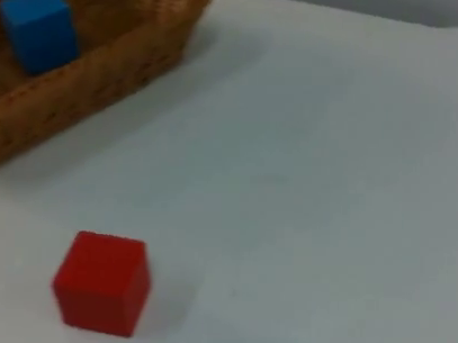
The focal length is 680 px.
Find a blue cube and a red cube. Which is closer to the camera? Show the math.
Blue cube: at (35, 16), depth ≈ 60.9 cm
Red cube: at (100, 286), depth ≈ 43.1 cm
Comparison: 43.1 < 60.9
Closer to the camera: red cube
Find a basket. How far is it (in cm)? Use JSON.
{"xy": [113, 5], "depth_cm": 72.1}
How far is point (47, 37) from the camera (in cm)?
62.4
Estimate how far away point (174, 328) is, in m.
0.470
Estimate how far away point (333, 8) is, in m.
0.735
